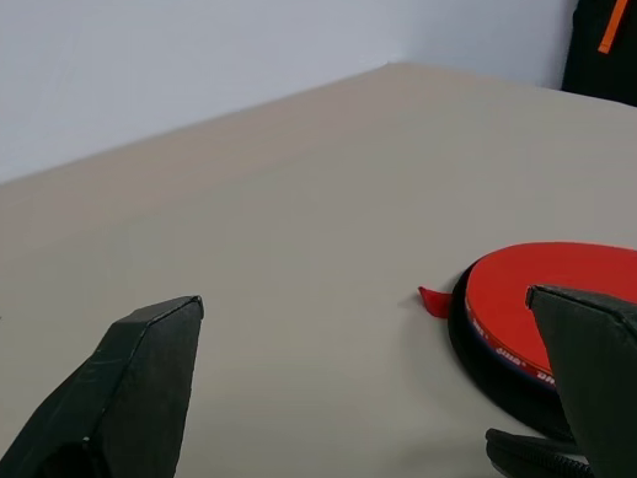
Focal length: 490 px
sensor-to-point (172, 417) distance: 8.2 centimetres.
straight-line distance point (172, 417) to point (5, 189): 51.5 centimetres.
nearer of point (10, 326) and point (440, 366): Point (440, 366).
point (481, 283) depth estimate: 31.4 centimetres.
point (460, 264) vs point (520, 393) farther: Point (460, 264).
point (5, 189) camera distance: 49.5 centimetres.
dist point (440, 366) to point (481, 283): 6.7 centimetres.
point (460, 264) to point (520, 393) straight line: 12.1 centimetres.
